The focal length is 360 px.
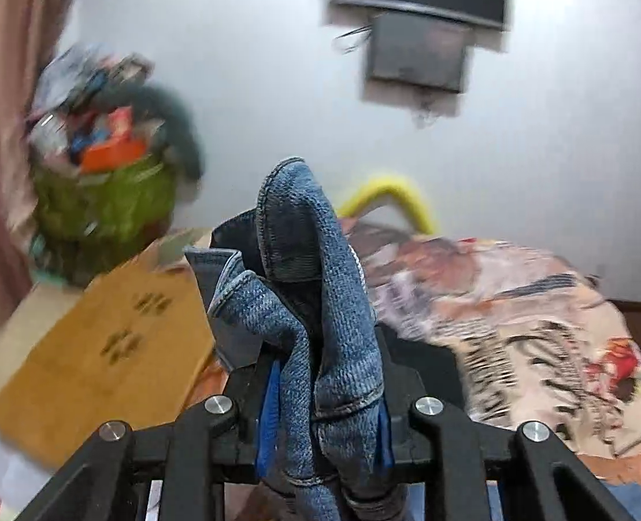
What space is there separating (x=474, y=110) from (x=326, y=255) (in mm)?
1495

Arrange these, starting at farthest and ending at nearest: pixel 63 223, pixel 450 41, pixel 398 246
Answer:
pixel 63 223, pixel 450 41, pixel 398 246

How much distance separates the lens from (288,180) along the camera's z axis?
0.298ft

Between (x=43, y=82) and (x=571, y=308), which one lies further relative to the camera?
(x=43, y=82)

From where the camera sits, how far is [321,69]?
130.6cm

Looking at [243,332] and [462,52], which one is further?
[462,52]

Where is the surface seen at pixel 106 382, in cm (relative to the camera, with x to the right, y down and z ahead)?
(-34.9, 20.2, 48.0)

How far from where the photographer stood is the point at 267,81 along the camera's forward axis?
4.439 ft

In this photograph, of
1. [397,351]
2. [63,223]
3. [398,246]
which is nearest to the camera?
[397,351]

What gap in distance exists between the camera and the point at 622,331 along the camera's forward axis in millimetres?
547

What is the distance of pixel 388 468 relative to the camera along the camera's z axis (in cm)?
6.6

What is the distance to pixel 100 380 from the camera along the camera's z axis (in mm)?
481

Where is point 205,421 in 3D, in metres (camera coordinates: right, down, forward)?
(-0.026, 0.037, 0.072)

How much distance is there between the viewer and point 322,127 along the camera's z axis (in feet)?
4.65

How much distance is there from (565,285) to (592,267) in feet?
4.18

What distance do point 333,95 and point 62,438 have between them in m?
1.43

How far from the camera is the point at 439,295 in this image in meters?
0.71

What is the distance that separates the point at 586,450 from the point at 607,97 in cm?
160.2

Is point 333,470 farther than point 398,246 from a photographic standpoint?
No

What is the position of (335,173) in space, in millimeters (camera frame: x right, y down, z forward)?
(64, -376, 1499)

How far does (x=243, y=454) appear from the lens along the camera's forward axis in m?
0.07

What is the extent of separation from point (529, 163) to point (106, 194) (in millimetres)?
1772

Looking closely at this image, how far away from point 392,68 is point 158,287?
1.12 metres
